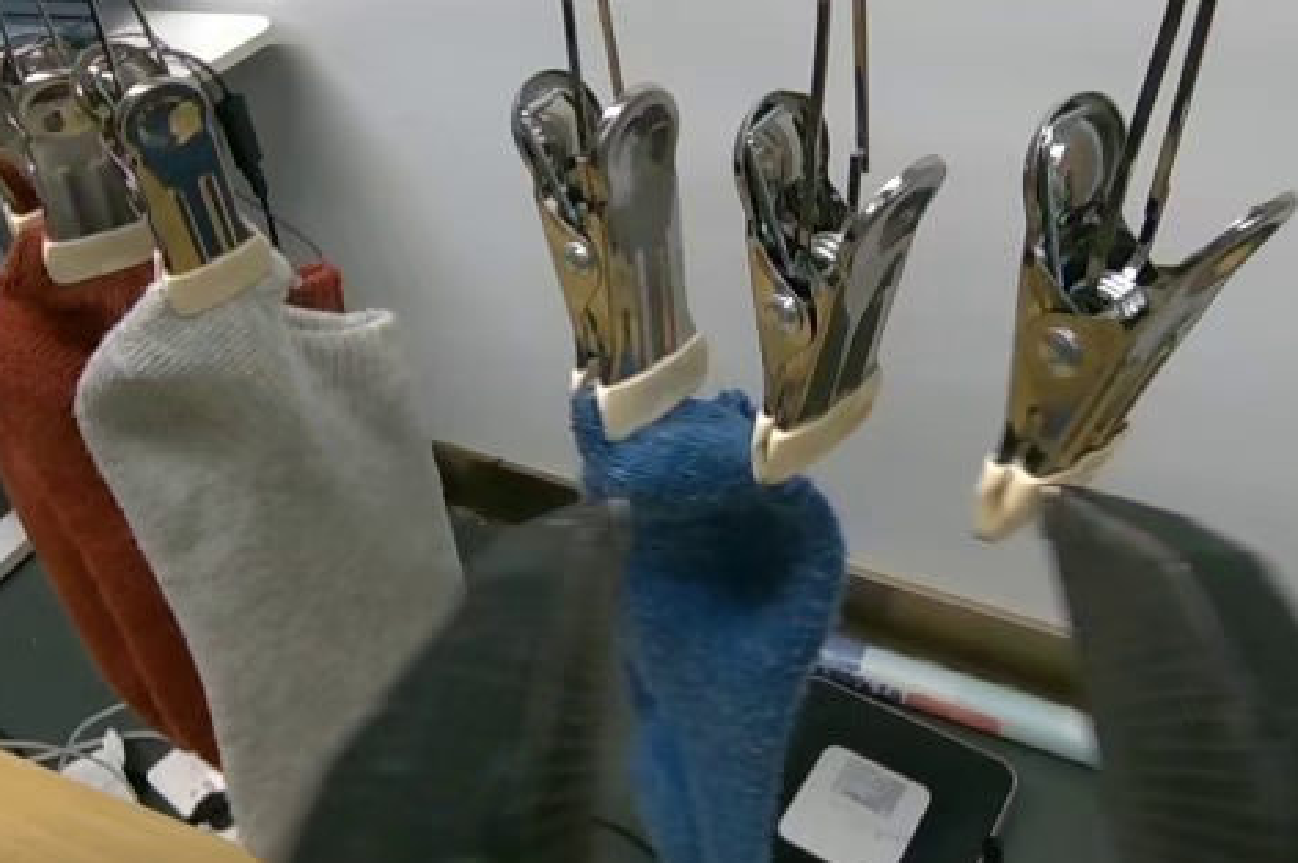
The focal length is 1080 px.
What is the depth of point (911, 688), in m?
1.07
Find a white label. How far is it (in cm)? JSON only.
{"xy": [867, 814], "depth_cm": 94.9}
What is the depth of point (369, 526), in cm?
26.5
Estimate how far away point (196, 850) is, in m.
0.31
